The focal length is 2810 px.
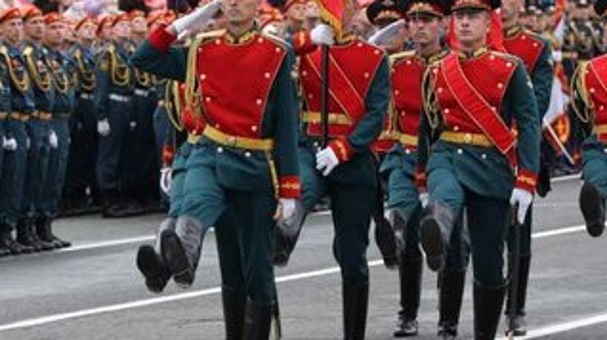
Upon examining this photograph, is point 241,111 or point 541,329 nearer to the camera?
point 241,111

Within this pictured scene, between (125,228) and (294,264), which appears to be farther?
(125,228)

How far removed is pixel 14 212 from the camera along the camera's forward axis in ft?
72.2

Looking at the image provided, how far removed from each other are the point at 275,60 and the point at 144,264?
1.17 meters

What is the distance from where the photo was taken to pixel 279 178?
13215 millimetres

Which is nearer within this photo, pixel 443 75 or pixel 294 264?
pixel 443 75

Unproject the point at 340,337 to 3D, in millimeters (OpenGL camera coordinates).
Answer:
(206, -923, -15553)

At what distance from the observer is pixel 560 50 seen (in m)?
30.5

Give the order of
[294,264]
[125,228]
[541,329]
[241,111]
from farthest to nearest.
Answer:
[125,228] > [294,264] > [541,329] > [241,111]

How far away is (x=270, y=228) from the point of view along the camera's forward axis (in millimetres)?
13352

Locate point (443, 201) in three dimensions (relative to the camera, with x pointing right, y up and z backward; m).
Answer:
(0.70, -0.16, -13.94)

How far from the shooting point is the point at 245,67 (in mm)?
13225

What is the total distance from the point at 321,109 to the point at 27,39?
8.11 meters

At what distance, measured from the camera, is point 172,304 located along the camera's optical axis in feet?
57.7

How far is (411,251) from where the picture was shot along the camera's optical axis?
608 inches

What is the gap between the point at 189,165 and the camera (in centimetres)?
1330

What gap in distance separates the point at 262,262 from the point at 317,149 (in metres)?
1.59

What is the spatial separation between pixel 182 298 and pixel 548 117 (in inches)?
105

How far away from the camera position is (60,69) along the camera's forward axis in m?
22.7

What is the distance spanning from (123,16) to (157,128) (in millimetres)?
1084

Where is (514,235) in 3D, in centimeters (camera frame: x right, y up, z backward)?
(111, -35, -1477)

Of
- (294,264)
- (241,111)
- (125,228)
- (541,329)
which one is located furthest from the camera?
(125,228)

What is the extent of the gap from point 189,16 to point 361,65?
1687 mm
